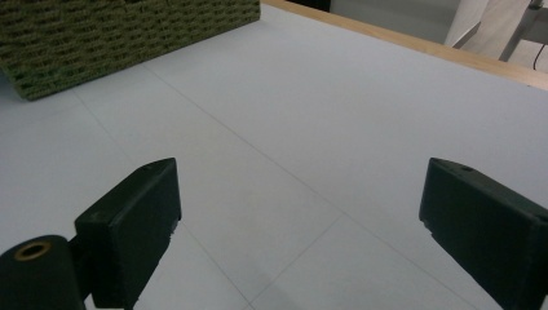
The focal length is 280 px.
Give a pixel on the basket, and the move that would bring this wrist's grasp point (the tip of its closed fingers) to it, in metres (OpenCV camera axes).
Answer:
(129,32), offset (-0.197, -0.166, 0.253)

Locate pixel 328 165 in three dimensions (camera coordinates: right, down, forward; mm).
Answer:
(49, 10, 248)

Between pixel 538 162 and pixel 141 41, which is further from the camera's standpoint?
pixel 141 41

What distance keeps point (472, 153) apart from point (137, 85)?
0.373 metres

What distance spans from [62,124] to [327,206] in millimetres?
288

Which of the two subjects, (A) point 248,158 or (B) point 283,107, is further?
(B) point 283,107

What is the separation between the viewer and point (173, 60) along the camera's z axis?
0.399 meters

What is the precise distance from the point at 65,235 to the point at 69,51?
0.238 metres

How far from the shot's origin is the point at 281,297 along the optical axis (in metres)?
0.170

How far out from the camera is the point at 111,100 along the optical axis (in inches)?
12.95

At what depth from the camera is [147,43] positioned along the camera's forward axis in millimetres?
387

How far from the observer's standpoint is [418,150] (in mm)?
258

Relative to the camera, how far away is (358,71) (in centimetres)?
36.5

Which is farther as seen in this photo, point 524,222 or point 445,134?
point 445,134

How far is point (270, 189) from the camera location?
23.1cm

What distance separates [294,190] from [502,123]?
229mm

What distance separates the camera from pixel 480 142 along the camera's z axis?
0.262 m

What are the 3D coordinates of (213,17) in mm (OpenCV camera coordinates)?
(-94, -215, 440)
